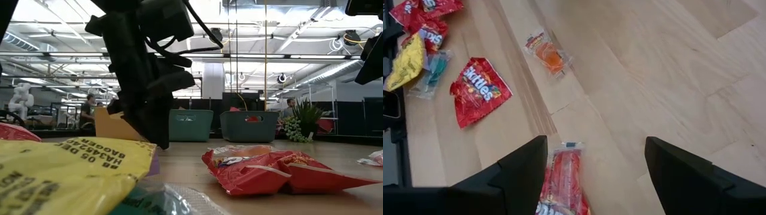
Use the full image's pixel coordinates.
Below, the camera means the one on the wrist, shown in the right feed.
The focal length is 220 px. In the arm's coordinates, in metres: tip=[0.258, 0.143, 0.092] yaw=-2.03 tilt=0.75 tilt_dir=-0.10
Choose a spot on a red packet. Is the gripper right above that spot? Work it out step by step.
Red packet: at (561, 185)
Where the gripper would land: (622, 159)
Error right in the image ≈ -0.052 m
Error up in the image ≈ -0.023 m
Image right, in the arm's axes = (cos(yaw), sin(yaw)) = (cos(-2.03), sin(-2.03)) = (-0.443, -0.896)
Image up, in the arm's axes = (-sin(yaw), cos(yaw)) = (0.896, -0.443)
Move = error right × image right + error up × image up = -0.052 × (-0.443, -0.896) + (-0.023) × (0.896, -0.443) = (0.002, 0.057) m
Goal = tip + move = (0.258, 0.143) + (0.002, 0.057) = (0.260, 0.200) m
Distance to move = √(0.002² + 0.057²) = 0.057 m
Lined up (within 0.02 m)? 0.057 ≥ 0.02, so no
